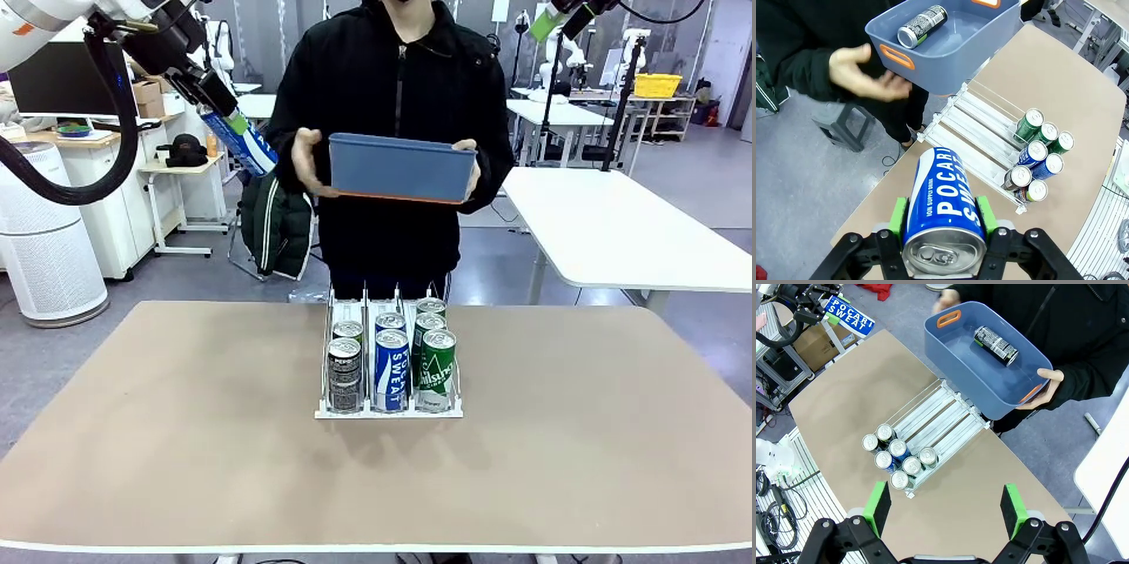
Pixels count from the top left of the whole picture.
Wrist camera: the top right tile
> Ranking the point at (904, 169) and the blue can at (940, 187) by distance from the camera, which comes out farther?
The point at (904, 169).
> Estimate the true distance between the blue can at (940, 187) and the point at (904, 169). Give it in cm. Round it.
48 cm.
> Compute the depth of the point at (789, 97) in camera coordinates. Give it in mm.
1774 mm.
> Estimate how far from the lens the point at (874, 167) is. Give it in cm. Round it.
152 cm.
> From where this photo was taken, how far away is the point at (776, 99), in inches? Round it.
61 in.
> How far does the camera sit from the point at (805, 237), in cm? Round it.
130 cm.
